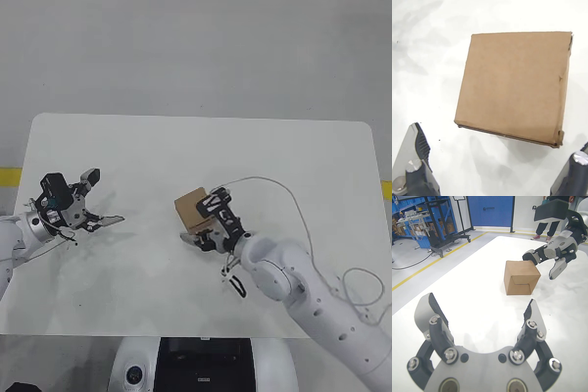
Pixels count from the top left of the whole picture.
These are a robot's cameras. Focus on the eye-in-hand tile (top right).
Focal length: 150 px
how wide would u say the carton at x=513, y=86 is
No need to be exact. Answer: Close to 0.08 m.
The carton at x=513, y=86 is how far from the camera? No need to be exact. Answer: The carton at x=513, y=86 sits about 0.12 m away.
